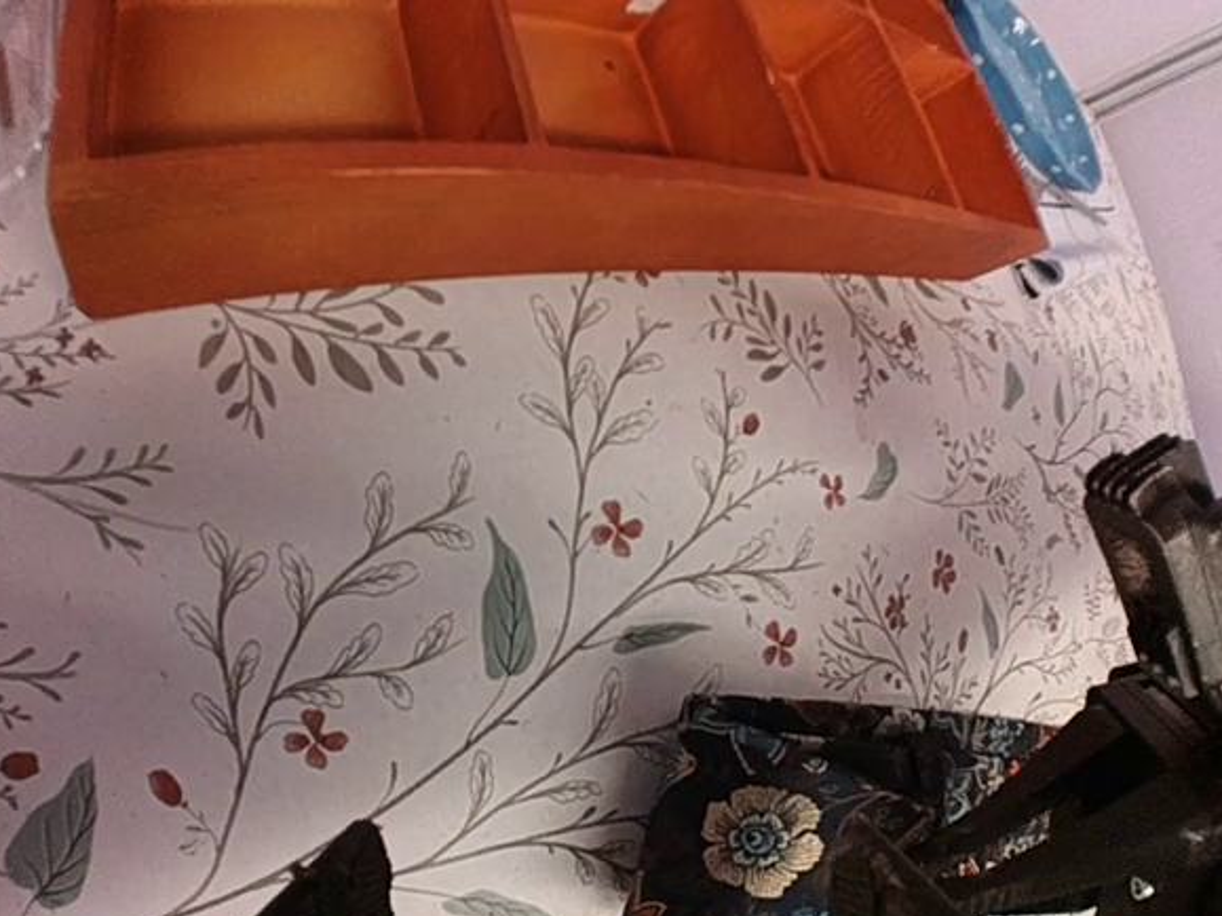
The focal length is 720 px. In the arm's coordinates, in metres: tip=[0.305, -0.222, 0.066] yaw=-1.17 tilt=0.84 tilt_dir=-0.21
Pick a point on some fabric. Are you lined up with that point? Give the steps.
Fabric: at (727, 906)
Going straight down, the gripper lands at: (455, 785)
Offset right in the image ≈ 0.043 m
Offset up in the image ≈ -0.025 m
Image right, in the arm's axes = (cos(yaw), sin(yaw)) = (cos(-1.17), sin(-1.17)) = (0.390, -0.921)
Image up, in the arm's axes = (-sin(yaw), cos(yaw)) = (0.921, 0.390)
Move = offset right × image right + offset up × image up = 0.043 × (0.390, -0.921) + (-0.025) × (0.921, 0.390) = (-0.006, -0.049) m
Target = tip + move = (0.305, -0.222) + (-0.006, -0.049) = (0.299, -0.271) m
Distance to move = √((-0.006)² + (-0.049)²) = 0.049 m
Lined up (within 0.02 m)? 0.049 ≥ 0.02, so no
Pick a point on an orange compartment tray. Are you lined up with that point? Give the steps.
Orange compartment tray: at (347, 167)
Going straight down, the gripper lands at: (455, 785)
Offset right in the image ≈ -0.043 m
Offset up in the image ≈ 0.105 m
Image right, in the arm's axes = (cos(yaw), sin(yaw)) = (cos(-1.17), sin(-1.17)) = (0.390, -0.921)
Image up, in the arm's axes = (-sin(yaw), cos(yaw)) = (0.921, 0.390)
Move = offset right × image right + offset up × image up = -0.043 × (0.390, -0.921) + 0.105 × (0.921, 0.390) = (0.080, 0.081) m
Target = tip + move = (0.305, -0.222) + (0.080, 0.081) = (0.385, -0.141) m
Distance to move = √(0.080² + 0.081²) = 0.114 m
Lined up (within 0.02 m)? 0.114 ≥ 0.02, so no
